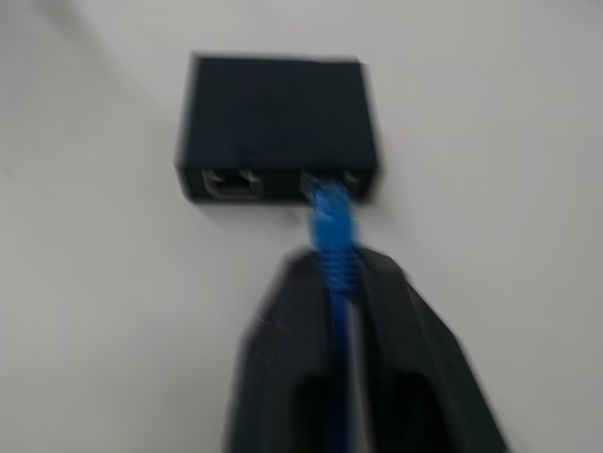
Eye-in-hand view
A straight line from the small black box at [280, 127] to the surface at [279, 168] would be 0.013 meters long.
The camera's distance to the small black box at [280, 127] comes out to 0.103 meters.
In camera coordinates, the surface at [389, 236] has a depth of 0.113 meters.
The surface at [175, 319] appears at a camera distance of 0.096 meters.
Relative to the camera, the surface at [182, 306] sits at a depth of 0.098 meters.
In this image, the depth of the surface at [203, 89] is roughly 0.108 meters.
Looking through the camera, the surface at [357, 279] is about 0.084 meters away.
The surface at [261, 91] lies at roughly 0.109 meters from the camera.
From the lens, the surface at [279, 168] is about 0.098 meters away.
